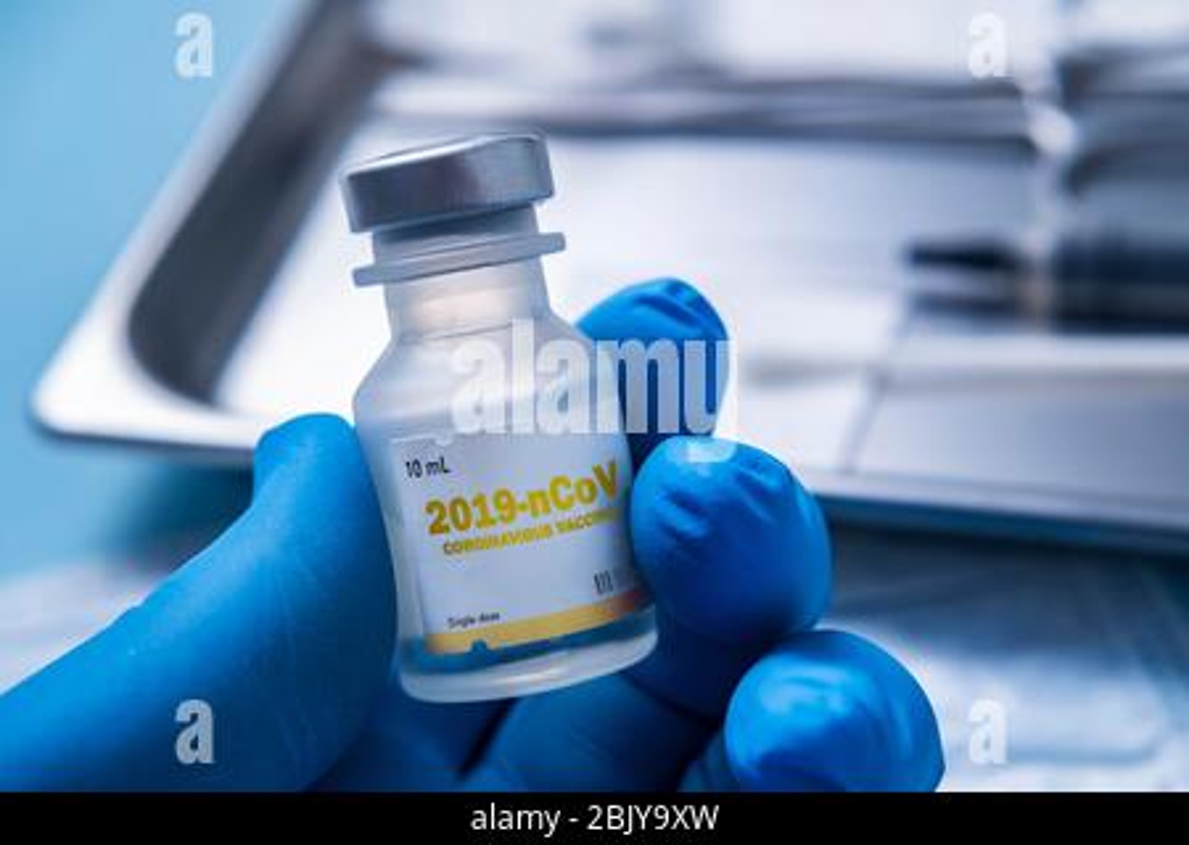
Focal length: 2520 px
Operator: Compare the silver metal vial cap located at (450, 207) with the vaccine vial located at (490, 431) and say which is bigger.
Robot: the vaccine vial
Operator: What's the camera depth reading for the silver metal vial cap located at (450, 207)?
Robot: 9 inches
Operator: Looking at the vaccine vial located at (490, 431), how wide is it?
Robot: 1 inch
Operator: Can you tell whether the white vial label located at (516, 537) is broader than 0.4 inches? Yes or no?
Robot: yes
